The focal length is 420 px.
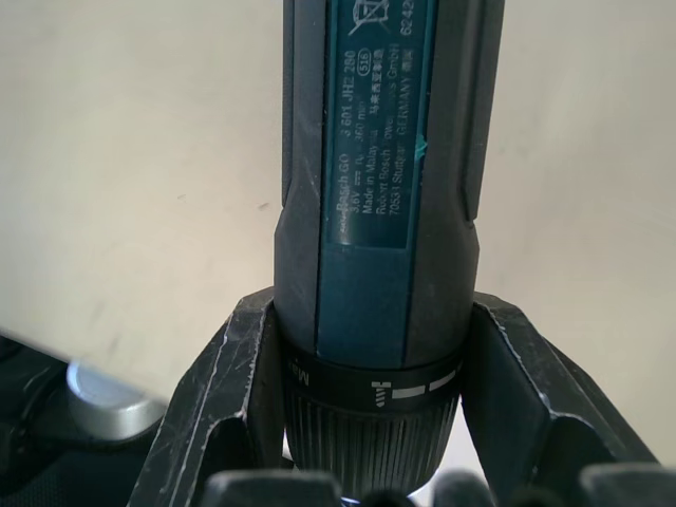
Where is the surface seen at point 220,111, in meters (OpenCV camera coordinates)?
(-0.037, -0.043, 0.128)

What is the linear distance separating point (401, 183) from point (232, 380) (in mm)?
39

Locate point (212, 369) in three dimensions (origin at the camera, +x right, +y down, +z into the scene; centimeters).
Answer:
(-2.0, 1.9, 6.5)

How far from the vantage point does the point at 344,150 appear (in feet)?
0.204

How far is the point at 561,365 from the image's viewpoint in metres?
0.065

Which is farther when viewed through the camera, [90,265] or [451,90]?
[90,265]

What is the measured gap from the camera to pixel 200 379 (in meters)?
0.063

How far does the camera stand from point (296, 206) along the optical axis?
69 millimetres

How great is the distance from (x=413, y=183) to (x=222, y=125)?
0.288 ft

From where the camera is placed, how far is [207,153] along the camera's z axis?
133 millimetres

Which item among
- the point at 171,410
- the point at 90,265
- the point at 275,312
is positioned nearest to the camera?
the point at 171,410

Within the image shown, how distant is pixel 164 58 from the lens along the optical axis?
129mm

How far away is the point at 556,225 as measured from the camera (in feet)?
0.335

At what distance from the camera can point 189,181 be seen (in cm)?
13.7

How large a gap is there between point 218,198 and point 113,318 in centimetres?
6.8

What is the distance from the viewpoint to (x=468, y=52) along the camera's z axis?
0.061 meters

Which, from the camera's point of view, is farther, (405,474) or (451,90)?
(405,474)

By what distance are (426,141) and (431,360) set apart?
0.037 metres

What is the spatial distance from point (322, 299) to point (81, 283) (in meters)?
0.132

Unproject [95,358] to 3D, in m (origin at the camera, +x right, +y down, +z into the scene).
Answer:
(-0.098, 0.043, 0.165)

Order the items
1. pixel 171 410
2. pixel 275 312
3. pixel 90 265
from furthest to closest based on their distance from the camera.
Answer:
pixel 90 265
pixel 275 312
pixel 171 410

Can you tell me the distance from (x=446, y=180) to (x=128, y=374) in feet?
0.504

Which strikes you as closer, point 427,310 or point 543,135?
point 427,310
